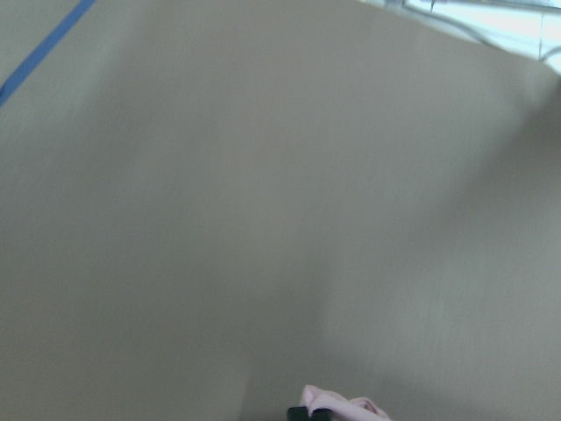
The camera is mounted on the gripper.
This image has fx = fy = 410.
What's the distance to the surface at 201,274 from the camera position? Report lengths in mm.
231 millimetres

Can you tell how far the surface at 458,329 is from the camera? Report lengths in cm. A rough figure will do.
24 centimetres

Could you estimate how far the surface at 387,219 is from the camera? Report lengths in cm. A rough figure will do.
27 centimetres

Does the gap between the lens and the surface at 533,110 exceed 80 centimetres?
Nope

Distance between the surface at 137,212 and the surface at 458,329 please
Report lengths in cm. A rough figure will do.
20 centimetres

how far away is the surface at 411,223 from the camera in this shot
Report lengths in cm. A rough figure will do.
27 centimetres

